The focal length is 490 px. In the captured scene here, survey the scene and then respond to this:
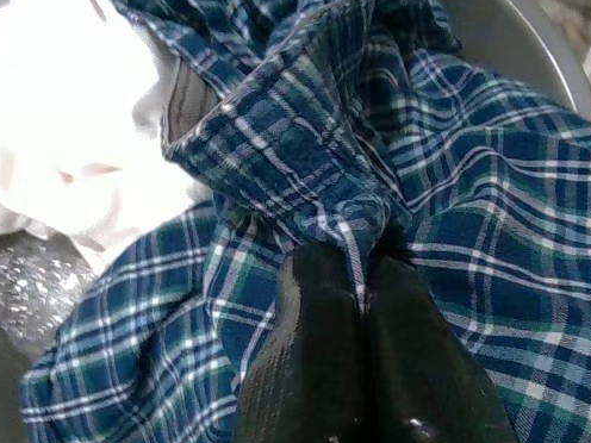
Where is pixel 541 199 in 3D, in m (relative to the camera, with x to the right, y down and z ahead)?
(0.061, -0.005, 0.117)

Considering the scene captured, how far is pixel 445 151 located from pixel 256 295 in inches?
2.74

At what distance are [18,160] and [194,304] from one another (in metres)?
0.162

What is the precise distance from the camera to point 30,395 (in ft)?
0.494

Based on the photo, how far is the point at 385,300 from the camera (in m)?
0.070

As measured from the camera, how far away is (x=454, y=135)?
0.474 feet

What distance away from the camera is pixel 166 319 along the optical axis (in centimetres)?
14.4

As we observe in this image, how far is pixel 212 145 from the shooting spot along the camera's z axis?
0.105m

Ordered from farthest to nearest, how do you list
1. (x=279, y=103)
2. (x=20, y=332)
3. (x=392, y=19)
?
(x=20, y=332), (x=392, y=19), (x=279, y=103)

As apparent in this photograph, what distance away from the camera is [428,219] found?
11.5cm

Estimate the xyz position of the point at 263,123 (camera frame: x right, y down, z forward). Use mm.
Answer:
(-6, -20, 102)

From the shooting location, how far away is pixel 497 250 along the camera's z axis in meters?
0.104

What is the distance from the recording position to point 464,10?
24.2cm

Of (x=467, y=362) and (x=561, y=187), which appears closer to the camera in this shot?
(x=467, y=362)

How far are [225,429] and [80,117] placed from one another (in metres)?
0.175

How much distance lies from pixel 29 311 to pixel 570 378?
0.270m

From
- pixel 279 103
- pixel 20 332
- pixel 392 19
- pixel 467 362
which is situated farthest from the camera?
pixel 20 332

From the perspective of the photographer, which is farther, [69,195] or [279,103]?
[69,195]

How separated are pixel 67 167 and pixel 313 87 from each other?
175mm

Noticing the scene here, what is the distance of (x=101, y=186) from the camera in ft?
0.759

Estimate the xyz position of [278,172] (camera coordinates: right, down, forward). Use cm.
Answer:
(-0.4, -1.1, 10.6)

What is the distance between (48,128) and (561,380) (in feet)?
0.782

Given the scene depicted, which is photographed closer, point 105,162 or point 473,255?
point 473,255
